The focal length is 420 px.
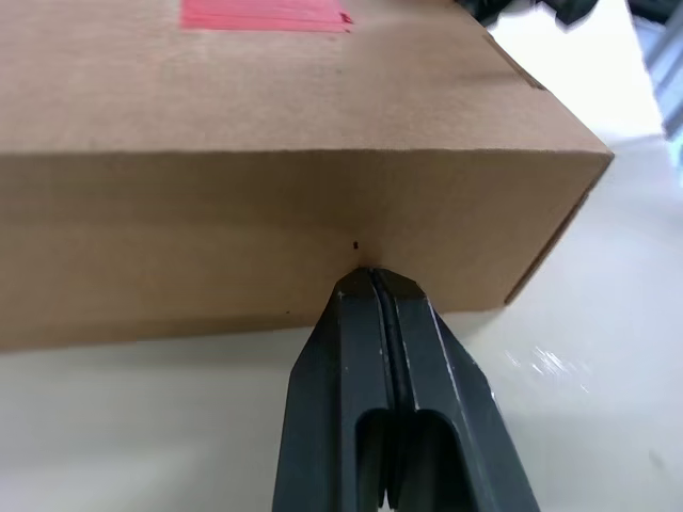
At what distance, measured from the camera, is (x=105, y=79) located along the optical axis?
0.079 metres

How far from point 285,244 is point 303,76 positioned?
0.117 feet

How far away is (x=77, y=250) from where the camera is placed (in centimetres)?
7.7

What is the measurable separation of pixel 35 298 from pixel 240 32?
7.5 cm

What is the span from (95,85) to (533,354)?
0.423 feet

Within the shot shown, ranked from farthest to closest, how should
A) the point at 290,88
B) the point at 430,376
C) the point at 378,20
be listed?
the point at 378,20, the point at 290,88, the point at 430,376

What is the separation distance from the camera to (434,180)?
79mm

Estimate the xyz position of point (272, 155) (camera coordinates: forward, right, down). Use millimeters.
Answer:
(68, -11, -17)

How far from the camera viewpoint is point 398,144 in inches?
2.87

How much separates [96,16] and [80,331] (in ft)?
0.246

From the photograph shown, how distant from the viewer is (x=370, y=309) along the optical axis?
0.233ft

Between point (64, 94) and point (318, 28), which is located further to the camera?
point (318, 28)

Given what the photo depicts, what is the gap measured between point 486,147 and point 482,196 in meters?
0.012

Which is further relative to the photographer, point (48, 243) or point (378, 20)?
point (378, 20)

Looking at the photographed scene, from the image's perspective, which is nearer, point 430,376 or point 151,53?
point 430,376

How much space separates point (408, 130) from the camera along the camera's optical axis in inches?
3.02

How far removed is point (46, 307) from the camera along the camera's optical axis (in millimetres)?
91

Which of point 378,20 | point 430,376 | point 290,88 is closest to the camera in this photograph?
point 430,376

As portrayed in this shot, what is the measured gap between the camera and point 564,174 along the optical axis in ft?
0.276

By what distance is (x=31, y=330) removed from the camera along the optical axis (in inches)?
3.83

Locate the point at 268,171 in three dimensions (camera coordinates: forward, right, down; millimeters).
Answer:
(70, -12, -14)

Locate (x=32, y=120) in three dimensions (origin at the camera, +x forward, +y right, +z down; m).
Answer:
(0.067, -0.050, -0.022)
